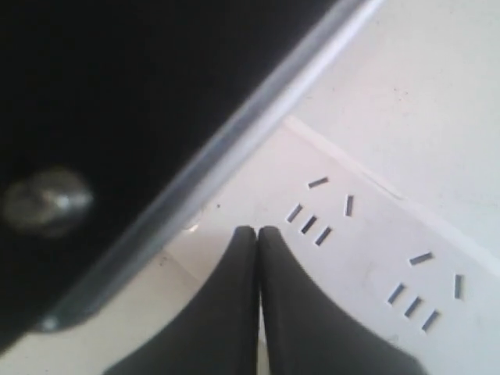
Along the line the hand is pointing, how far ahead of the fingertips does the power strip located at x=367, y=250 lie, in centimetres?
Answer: 3.6 cm
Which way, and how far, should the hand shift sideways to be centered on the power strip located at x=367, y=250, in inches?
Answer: right 2.0 in
